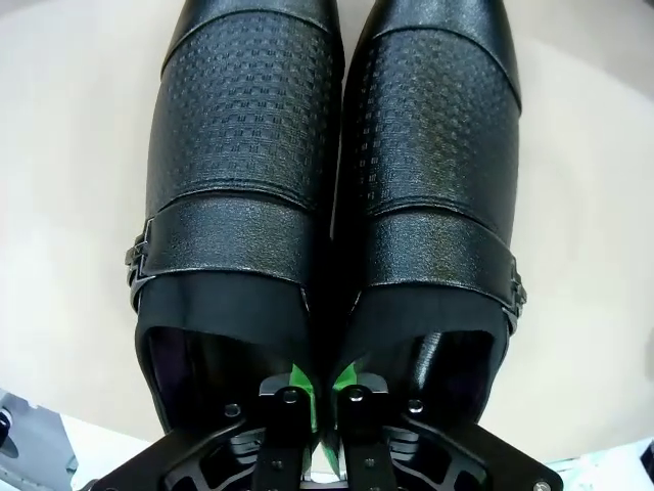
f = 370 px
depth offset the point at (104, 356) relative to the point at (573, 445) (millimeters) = -48
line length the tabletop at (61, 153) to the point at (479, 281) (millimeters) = 222
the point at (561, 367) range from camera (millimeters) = 229
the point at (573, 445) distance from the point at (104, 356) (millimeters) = 404
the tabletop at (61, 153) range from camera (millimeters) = 172
